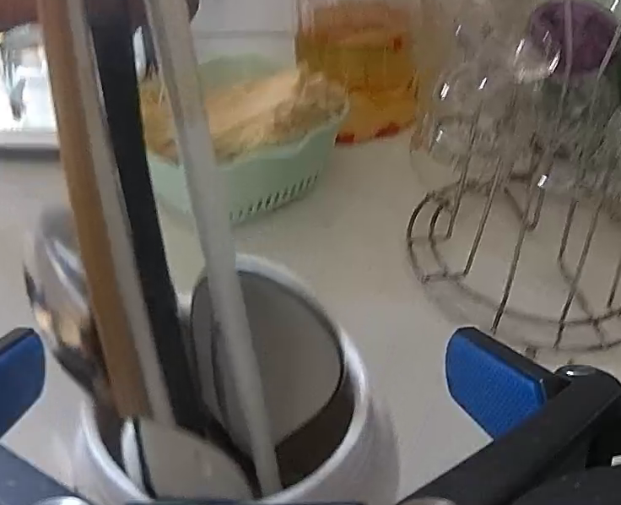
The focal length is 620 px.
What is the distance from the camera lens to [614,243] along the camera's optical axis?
36.9 cm

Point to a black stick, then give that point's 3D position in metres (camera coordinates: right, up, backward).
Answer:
(110, 42), at (-0.037, 0.039, -0.107)

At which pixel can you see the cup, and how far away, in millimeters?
(369,438), 136 millimeters

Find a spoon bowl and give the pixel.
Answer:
[56, 287]

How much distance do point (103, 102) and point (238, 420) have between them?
78 millimetres

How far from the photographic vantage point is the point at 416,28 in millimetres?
456

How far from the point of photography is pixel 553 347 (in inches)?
12.22

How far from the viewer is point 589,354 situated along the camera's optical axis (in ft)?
1.00

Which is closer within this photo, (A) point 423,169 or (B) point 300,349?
(B) point 300,349

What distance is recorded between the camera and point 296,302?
141 mm

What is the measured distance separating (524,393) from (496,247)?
0.28 metres

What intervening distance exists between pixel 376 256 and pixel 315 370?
0.766ft

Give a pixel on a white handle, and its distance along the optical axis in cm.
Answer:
(168, 15), 11.4 cm

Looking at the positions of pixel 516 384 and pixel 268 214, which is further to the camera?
pixel 268 214

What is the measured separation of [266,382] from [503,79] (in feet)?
0.80

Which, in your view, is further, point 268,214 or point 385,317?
point 268,214

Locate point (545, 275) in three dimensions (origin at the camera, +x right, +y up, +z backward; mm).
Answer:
(139, -16, -352)

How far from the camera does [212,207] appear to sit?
0.425 feet

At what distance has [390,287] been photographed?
352 millimetres

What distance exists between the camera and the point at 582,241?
0.37 meters

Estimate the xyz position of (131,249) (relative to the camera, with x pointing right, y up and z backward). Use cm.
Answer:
(-3.5, 0.0, -12.0)
